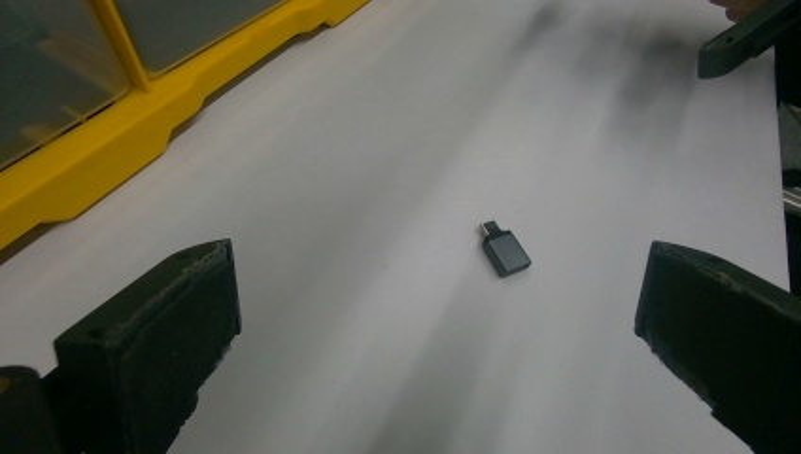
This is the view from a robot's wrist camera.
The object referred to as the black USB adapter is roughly 2.6 cm long.
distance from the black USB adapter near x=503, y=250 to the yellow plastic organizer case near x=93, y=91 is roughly 18.3 cm
